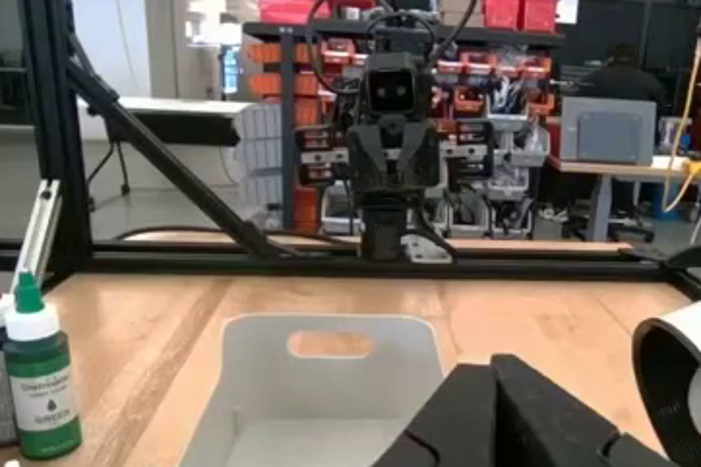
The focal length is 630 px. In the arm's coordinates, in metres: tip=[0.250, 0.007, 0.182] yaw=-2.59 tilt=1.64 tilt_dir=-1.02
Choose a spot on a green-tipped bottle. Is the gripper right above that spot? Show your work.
Green-tipped bottle: at (35, 347)
Where the gripper would land: below the image
Offset right in the image ≈ -0.240 m
Offset up in the image ≈ 0.244 m
Image right, in the arm's axes = (cos(yaw), sin(yaw)) = (cos(-2.59), sin(-2.59)) = (-0.852, -0.524)
Image up, in the arm's axes = (-sin(yaw), cos(yaw)) = (0.524, -0.852)
Move = offset right × image right + offset up × image up = -0.240 × (-0.852, -0.524) + 0.244 × (0.524, -0.852) = (0.332, -0.082) m
New position = tip + move = (0.250, 0.007) + (0.332, -0.082) = (0.582, -0.075) m
Distance to move = √(0.332² + (-0.082)²) = 0.342 m
Lined up (within 0.02 m)? 0.342 ≥ 0.02, so no
